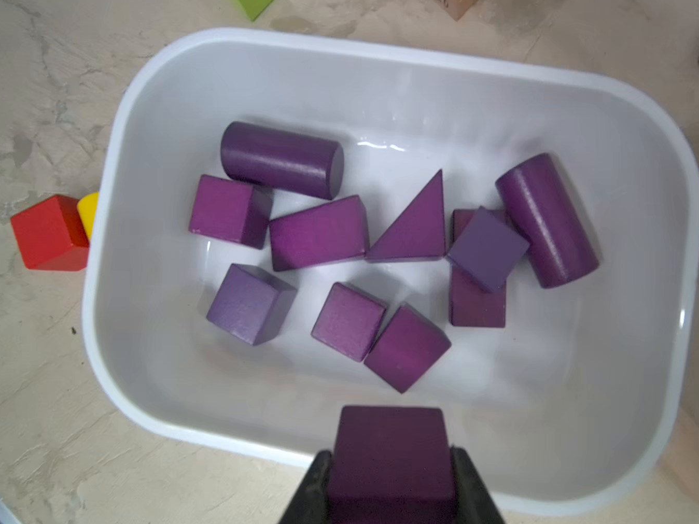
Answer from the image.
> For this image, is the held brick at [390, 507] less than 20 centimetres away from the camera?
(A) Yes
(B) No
A
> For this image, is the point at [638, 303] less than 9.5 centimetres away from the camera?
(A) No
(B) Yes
A
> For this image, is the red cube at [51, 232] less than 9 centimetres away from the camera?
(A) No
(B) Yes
A
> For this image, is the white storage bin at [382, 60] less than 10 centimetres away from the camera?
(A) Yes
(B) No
B
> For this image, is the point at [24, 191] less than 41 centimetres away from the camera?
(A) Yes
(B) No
A
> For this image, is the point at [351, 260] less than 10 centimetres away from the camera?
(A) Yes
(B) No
B
